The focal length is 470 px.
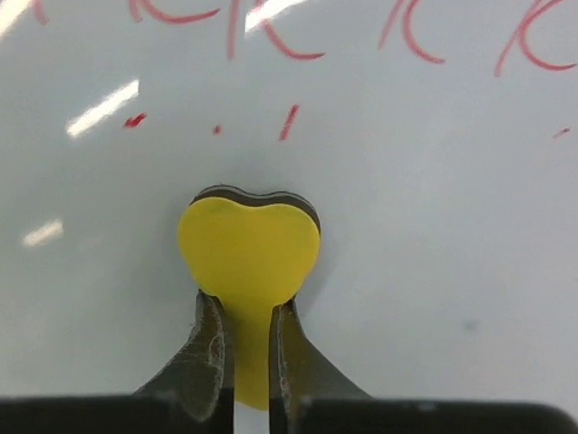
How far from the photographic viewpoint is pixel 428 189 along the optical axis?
169 millimetres

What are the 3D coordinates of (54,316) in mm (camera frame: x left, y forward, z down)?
(80, 152, 34)

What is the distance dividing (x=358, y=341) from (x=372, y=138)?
0.080m

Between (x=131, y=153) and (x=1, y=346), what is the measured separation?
80 mm

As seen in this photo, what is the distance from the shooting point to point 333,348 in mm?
183

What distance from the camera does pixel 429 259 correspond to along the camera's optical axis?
0.589 feet

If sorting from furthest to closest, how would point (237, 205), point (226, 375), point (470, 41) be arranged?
point (470, 41) > point (237, 205) > point (226, 375)

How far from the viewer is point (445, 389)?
0.201m

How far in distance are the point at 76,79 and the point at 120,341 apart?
89 mm

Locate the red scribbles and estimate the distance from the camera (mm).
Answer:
[274, 39], 140 mm

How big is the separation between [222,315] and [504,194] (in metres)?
0.113

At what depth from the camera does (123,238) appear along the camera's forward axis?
5.96 inches

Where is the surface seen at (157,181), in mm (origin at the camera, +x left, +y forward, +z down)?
(42, 147, -11)

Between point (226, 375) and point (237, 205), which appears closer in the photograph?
point (226, 375)

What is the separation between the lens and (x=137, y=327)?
16.0 centimetres

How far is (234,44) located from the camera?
13.8cm

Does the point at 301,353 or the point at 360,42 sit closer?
the point at 301,353

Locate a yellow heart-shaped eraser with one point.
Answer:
(249,249)

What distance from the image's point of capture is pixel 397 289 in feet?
0.594
